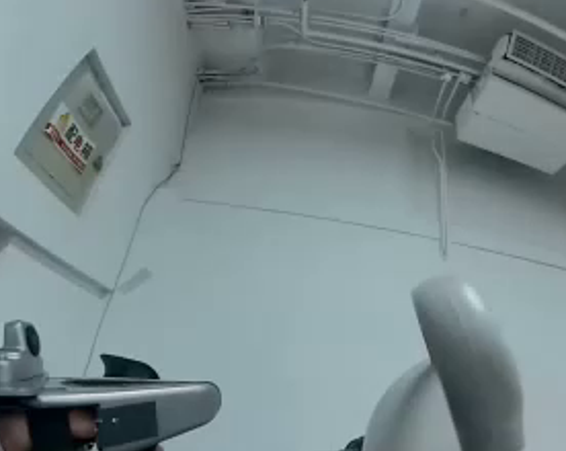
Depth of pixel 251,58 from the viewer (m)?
Roughly 2.181 m from the viewpoint.
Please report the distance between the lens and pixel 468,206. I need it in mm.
It's about 1935 mm away.
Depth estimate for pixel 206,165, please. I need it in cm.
Around 215.7 cm.
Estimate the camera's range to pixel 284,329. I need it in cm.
It's roughly 158.2 cm from the lens.
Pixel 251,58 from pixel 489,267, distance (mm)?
Roughly 2145 mm in a straight line.
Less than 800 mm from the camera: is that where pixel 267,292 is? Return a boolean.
false
